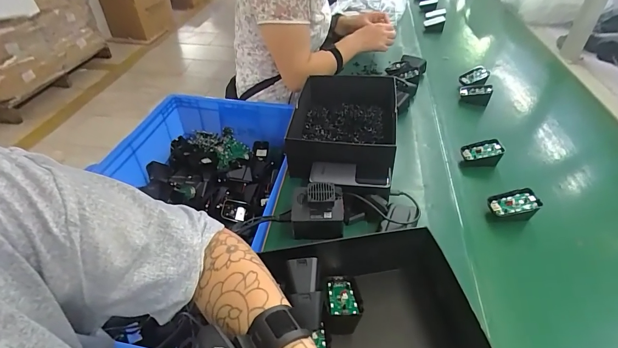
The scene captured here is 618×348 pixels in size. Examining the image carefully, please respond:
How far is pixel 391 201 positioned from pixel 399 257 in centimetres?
12.5

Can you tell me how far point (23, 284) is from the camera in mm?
198

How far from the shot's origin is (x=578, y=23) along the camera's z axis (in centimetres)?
96.3

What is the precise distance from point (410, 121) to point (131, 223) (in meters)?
0.63

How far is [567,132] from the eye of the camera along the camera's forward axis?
1.17 meters

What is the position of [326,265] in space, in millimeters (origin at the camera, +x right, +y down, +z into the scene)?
(23, 121, 451)

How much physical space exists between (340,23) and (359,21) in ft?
0.20

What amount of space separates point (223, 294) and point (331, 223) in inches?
9.02

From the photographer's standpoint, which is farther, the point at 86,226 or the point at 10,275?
the point at 86,226

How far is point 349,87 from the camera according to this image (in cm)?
74.4

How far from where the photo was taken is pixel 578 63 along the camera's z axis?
105.6cm

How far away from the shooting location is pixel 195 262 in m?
0.30

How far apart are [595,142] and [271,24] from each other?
3.784 ft

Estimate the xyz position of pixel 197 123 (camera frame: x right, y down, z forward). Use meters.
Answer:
(-0.311, -0.142, 0.956)

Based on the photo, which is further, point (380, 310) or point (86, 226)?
point (380, 310)

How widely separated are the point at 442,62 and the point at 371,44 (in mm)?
287

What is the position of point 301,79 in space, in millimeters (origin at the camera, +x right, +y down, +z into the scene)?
(-21, -247, 892)

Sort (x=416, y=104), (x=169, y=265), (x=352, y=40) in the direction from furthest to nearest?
1. (x=352, y=40)
2. (x=416, y=104)
3. (x=169, y=265)

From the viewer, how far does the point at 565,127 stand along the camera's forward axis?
3.751 feet

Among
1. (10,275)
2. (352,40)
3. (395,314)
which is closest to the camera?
(10,275)

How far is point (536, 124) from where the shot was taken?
3.816 feet

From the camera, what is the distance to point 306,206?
514 mm
